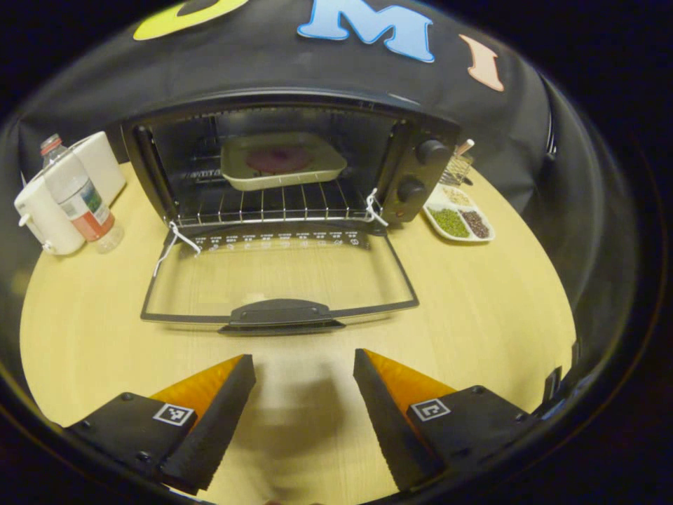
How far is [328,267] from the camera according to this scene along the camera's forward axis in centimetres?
26.1

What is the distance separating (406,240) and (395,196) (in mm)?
84

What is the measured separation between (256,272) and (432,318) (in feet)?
0.71

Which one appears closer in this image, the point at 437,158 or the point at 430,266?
the point at 437,158

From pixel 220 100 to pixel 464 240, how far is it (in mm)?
382

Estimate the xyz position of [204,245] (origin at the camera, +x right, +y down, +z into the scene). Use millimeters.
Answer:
(-160, -11, 239)

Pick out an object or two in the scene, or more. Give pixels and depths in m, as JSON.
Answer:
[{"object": "wooden table", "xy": [479, 308], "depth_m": 0.259}, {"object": "door handle", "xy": [280, 313], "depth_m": 0.173}, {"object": "black electric oven", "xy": [283, 165], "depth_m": 0.253}]

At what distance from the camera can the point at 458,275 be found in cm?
28.7

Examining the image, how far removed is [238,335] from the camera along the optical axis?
0.614 feet

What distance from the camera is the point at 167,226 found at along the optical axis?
0.695ft

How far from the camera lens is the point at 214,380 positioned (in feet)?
0.30

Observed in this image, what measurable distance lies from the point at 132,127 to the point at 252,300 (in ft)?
0.76

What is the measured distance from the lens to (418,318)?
0.771 ft

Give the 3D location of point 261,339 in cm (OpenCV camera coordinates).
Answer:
(-6.9, 9.4, 19.0)

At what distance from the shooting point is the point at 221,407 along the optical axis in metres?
0.07

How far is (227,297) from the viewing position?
0.21m

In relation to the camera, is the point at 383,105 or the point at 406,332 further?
the point at 406,332

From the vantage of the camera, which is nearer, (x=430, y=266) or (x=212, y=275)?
(x=212, y=275)
